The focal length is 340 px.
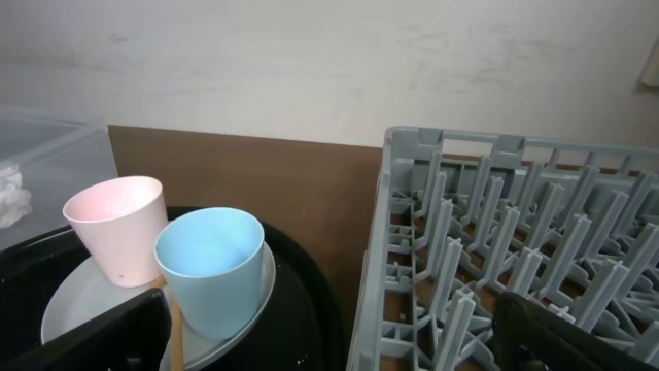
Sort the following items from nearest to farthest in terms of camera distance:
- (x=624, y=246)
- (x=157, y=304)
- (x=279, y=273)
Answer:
(x=157, y=304)
(x=279, y=273)
(x=624, y=246)

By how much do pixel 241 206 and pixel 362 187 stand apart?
177mm

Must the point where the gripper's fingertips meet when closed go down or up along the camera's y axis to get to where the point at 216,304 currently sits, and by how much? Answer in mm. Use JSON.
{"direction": "down", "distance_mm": 48}

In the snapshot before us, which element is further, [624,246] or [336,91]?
[336,91]

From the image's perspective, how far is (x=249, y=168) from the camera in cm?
54.8

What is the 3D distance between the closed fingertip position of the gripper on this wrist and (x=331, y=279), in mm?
248

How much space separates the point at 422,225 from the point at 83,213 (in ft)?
1.144

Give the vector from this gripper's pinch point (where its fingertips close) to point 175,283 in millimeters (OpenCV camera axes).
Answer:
(-100, 31, 125)

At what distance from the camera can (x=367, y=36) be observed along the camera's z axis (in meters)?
0.539

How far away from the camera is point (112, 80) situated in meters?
0.661

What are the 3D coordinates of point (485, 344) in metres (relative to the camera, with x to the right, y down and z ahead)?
(0.121, 0.121, 0.251)

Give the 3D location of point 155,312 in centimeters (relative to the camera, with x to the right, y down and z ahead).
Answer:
(-4.6, 3.4, 8.9)

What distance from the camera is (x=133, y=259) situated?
287mm

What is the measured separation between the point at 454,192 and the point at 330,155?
0.230m

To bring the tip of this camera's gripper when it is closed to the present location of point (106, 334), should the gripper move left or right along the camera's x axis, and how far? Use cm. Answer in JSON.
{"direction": "left", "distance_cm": 4.6}

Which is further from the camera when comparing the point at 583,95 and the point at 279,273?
the point at 583,95

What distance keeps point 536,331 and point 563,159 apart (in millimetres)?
453

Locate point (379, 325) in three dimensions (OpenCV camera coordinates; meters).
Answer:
(0.028, 0.073, 0.174)

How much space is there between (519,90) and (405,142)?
0.258 m

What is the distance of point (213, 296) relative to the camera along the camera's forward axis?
224mm

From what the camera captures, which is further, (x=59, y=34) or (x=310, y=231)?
(x=59, y=34)

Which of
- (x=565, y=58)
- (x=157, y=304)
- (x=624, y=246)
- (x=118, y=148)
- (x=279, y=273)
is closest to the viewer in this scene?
(x=157, y=304)

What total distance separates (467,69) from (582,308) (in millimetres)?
390

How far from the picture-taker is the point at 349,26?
0.537m

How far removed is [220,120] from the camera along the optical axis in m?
0.659

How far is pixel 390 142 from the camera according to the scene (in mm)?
377

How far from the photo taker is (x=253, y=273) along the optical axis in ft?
0.791
